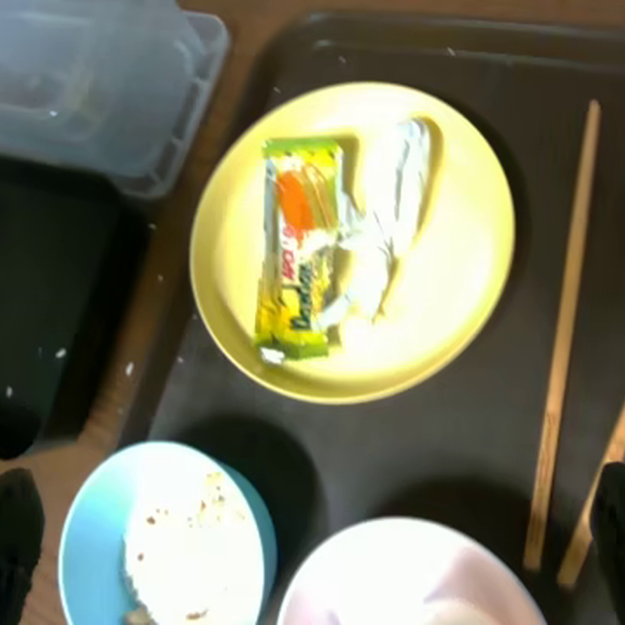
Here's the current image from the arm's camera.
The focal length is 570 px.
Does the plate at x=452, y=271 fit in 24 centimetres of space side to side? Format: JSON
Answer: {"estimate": true}
